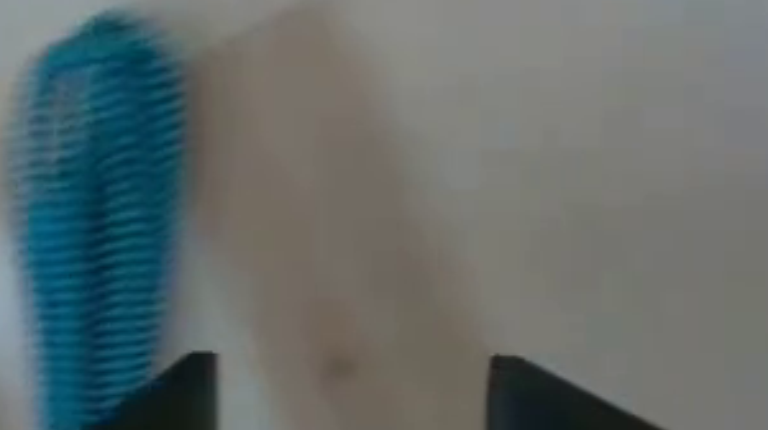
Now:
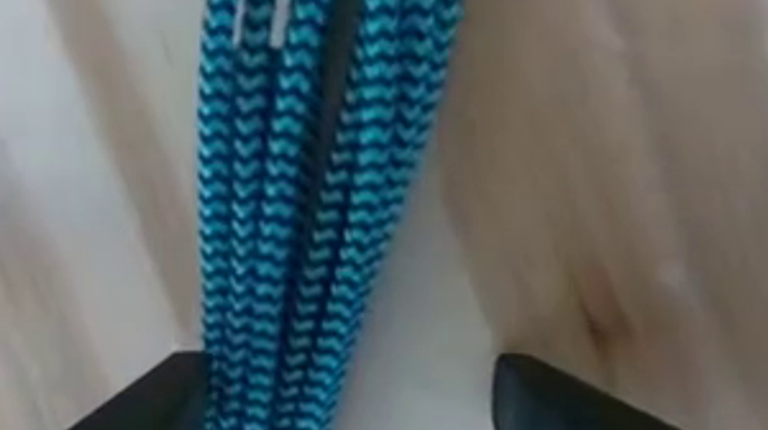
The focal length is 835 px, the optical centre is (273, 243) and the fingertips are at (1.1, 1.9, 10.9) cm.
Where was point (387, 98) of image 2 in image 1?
[135, 194]
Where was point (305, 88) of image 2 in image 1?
[79, 189]
